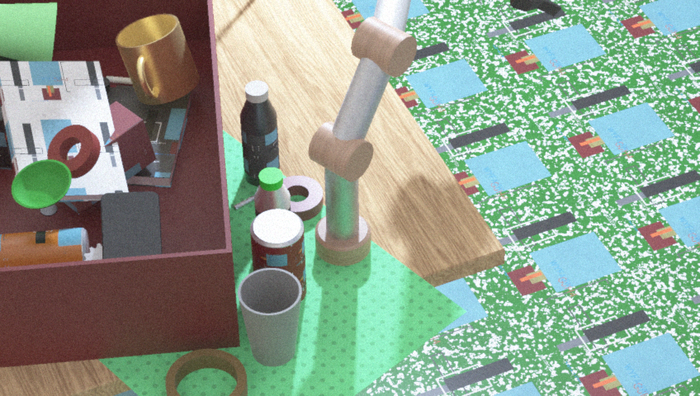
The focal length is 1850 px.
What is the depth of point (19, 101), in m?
2.39
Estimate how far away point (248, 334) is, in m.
2.23
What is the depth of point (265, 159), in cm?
245.2
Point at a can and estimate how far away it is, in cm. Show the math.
Location: (279, 243)
Edge pixels: (252, 257), (305, 255)
Apparent size = √((305 − 252)² + (257 − 255)²) = 53 px
True size ≈ 6.5 cm
Distance from the camera = focal length × true size ÷ apparent size = 1850 × 6.5 ÷ 53 = 226.9 cm
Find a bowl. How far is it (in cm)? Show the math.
Location: (41, 184)
Edge pixels: (14, 197), (69, 170)
Apparent size = √((69 − 14)² + (197 − 170)²) = 61 px
True size ≈ 7.6 cm
Distance from the camera = focal length × true size ÷ apparent size = 1850 × 7.6 ÷ 61 = 230.5 cm
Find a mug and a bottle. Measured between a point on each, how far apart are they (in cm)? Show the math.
Mug: at (158, 58), depth ≈ 250.5 cm
Bottle: at (258, 132), depth ≈ 241.6 cm
Difference across the image ≈ 17.5 cm
Depth difference = 250.5 − 241.6 = 8.9 cm
Distance = √(difference across the image² + depth difference²) = √(17.5² + 8.9²) = 19.6 cm
